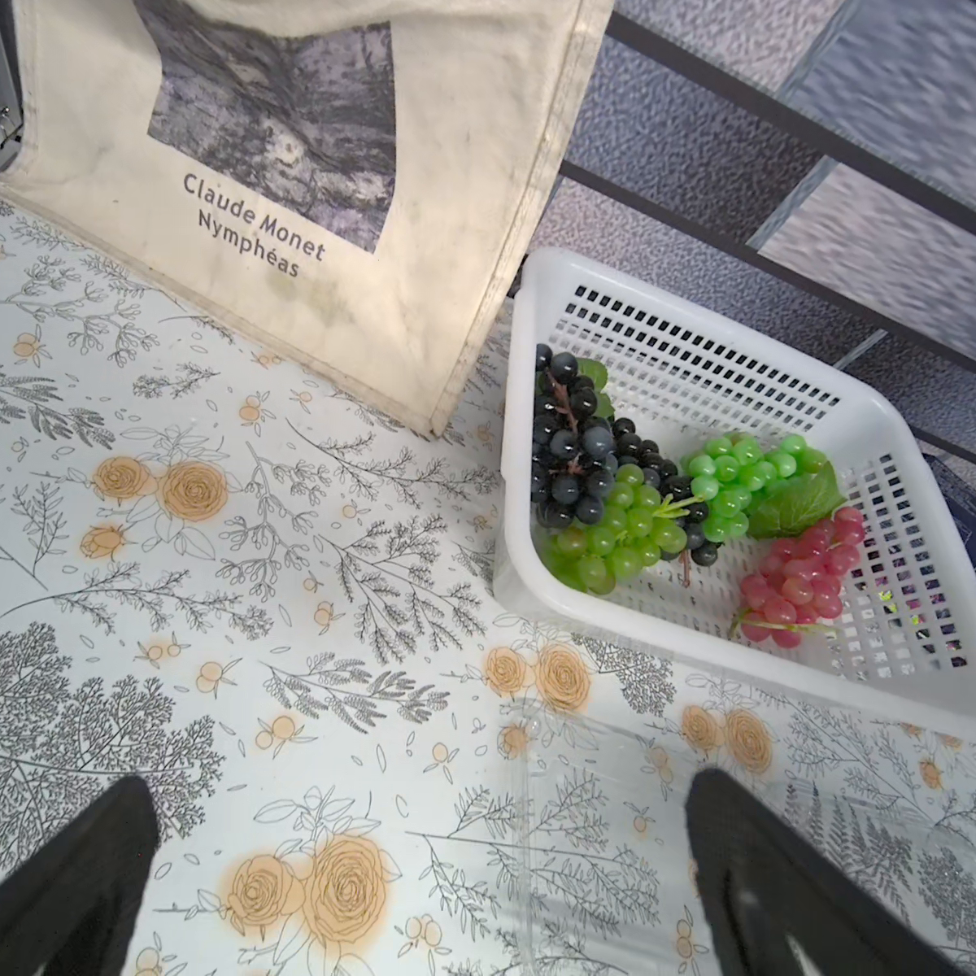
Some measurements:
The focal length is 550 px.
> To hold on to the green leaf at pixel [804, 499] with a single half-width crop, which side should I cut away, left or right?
left
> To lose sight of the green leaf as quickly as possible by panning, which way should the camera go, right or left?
left
